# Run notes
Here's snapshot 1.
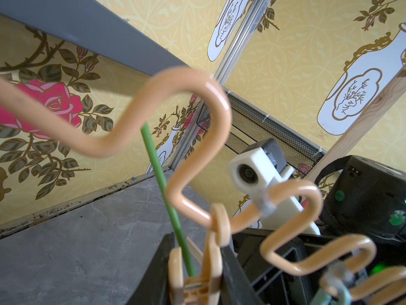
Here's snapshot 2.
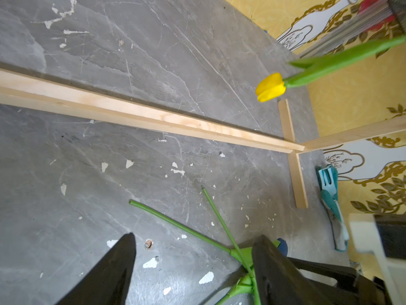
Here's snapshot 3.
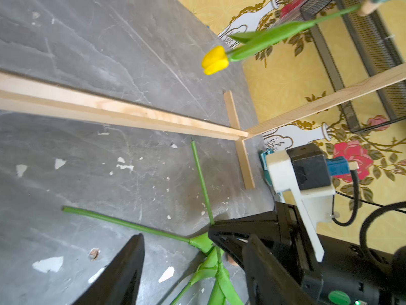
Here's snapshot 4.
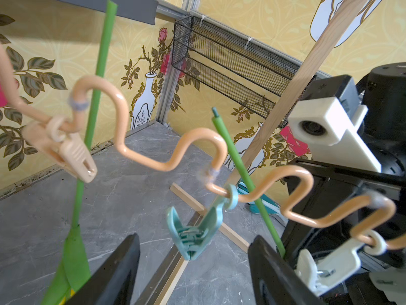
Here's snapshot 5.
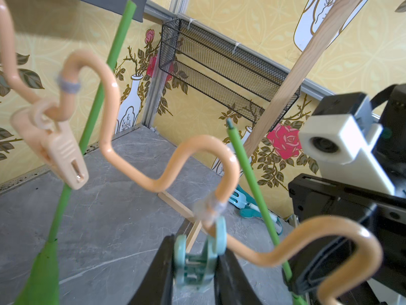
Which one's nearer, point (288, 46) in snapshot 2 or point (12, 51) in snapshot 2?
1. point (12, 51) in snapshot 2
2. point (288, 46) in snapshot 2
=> 1
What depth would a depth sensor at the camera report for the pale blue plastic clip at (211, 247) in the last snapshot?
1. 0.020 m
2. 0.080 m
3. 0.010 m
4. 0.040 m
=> 2
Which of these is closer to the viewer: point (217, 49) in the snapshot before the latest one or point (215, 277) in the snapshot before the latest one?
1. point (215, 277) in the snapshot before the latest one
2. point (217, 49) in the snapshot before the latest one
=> 1
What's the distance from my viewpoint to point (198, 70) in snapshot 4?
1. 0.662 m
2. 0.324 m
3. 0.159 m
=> 1
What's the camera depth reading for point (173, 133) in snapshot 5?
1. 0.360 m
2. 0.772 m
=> 2
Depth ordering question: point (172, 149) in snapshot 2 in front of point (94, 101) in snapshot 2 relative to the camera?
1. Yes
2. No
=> 2
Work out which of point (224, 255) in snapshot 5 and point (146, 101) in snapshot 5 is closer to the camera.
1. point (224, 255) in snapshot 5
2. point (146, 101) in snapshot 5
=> 1
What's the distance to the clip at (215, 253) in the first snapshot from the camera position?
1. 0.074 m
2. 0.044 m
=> 1
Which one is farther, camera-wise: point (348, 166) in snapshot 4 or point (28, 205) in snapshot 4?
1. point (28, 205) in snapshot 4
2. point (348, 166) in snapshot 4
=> 1
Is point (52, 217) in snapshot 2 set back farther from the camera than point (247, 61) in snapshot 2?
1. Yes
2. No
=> 2
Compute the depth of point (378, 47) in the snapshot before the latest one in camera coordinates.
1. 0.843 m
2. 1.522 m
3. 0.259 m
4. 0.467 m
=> 4
